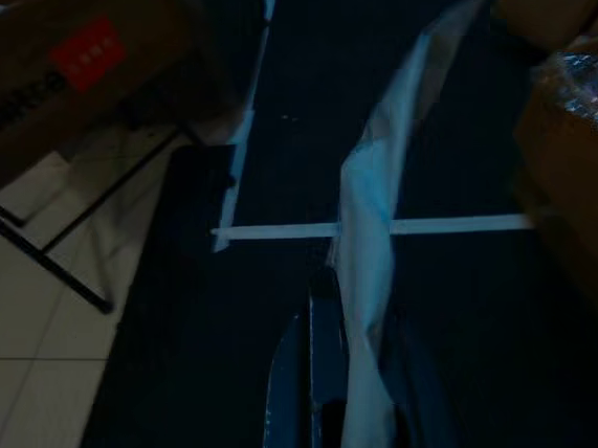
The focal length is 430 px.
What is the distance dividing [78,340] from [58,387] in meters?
0.10

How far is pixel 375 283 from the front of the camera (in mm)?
71

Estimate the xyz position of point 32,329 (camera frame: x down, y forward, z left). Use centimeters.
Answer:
(23.4, 96.2, 59.2)

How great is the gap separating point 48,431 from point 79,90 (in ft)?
2.12

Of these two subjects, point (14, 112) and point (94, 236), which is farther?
point (94, 236)

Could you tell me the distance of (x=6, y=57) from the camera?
21.04 inches

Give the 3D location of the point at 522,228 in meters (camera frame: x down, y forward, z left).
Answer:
(0.009, 0.865, -0.459)

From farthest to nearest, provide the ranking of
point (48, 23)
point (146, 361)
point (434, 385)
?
point (146, 361)
point (48, 23)
point (434, 385)

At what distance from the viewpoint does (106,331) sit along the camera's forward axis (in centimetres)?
92.1

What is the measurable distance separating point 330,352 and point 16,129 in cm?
65.9

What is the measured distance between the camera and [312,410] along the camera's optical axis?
0.07 meters

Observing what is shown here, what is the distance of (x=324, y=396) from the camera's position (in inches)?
2.67

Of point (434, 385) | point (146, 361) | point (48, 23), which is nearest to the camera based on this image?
point (434, 385)

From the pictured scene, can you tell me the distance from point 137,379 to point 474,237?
0.73 meters

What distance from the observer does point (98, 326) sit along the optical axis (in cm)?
93.3

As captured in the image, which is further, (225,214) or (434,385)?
(225,214)

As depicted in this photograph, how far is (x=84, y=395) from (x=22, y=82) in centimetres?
60.4

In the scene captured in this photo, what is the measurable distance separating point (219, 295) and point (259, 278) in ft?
0.30

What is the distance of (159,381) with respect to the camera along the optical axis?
2.723 ft

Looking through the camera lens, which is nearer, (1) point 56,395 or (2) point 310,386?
(2) point 310,386

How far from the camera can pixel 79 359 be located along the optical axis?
0.90m

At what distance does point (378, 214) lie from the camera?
2.98 inches

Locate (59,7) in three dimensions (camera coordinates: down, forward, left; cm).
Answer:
(-28.2, 55.3, 31.2)
